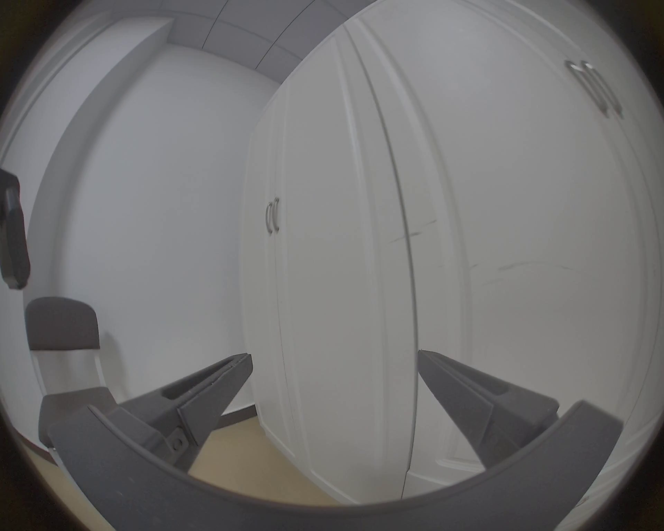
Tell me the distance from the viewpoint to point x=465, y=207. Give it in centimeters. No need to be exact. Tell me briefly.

In camera coordinates, point x=465, y=207 has a depth of 18 cm.

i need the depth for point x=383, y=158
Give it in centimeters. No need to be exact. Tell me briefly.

Point x=383, y=158 lies at roughly 26 cm from the camera.

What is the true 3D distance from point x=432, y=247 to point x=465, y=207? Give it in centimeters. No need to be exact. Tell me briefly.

The segment joining point x=432, y=247 and point x=465, y=207 has a length of 7 cm.

